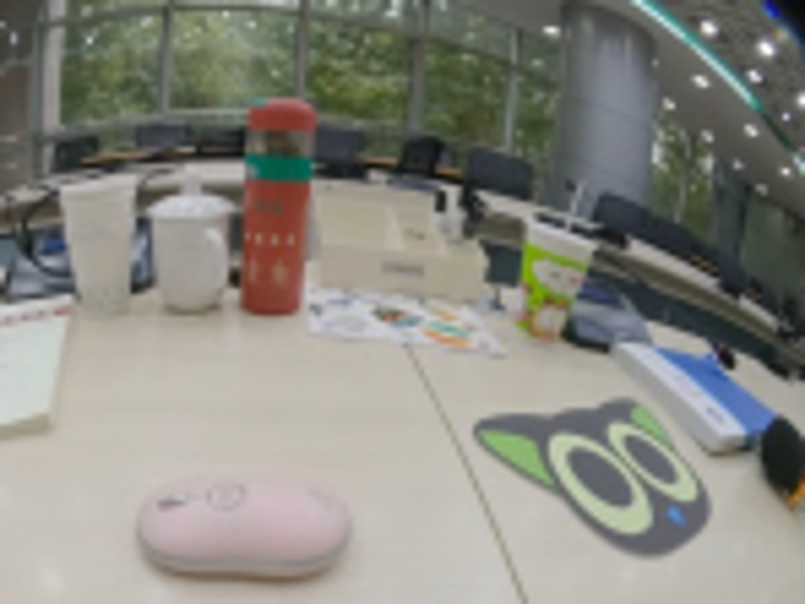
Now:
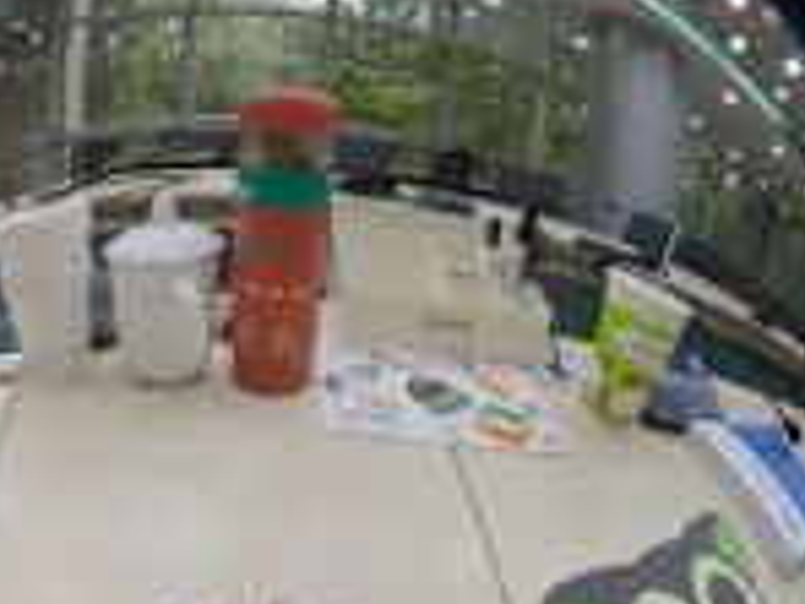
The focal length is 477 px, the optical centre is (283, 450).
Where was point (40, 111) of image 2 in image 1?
[19, 111]
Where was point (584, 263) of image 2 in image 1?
hidden
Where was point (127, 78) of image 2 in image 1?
[101, 76]
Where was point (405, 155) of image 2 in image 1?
[378, 144]
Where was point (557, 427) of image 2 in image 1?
[490, 337]
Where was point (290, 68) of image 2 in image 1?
[263, 61]
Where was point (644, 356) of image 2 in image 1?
[556, 280]
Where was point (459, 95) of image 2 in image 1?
[431, 84]
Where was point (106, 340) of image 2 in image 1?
[141, 284]
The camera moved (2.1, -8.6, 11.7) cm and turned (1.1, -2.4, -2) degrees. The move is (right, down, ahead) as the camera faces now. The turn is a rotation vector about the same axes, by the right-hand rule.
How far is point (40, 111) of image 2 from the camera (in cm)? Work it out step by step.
In image 1: (19, 111)
Lens distortion: too large to triangulate
Depth by eye: about 346.4 cm
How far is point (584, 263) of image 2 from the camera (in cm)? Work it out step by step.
In image 1: hidden, so can't triangulate
Depth by eye: about 135.8 cm
